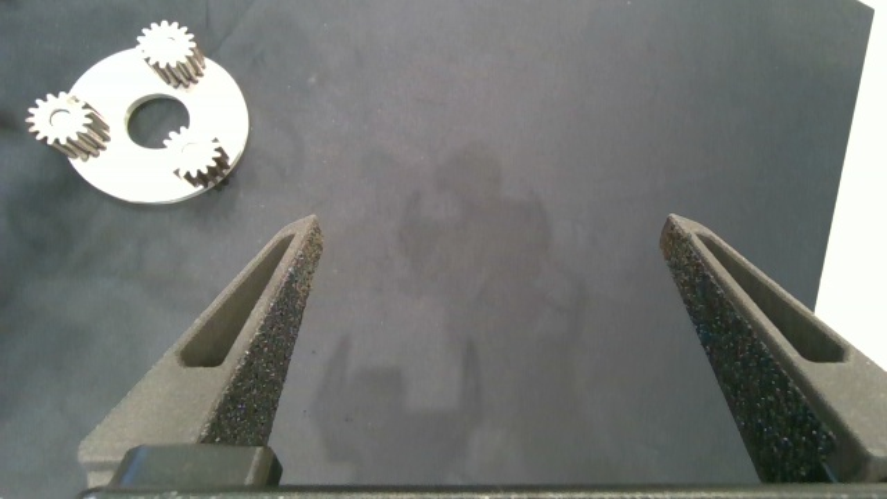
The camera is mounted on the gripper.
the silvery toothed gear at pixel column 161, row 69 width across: 14 cm
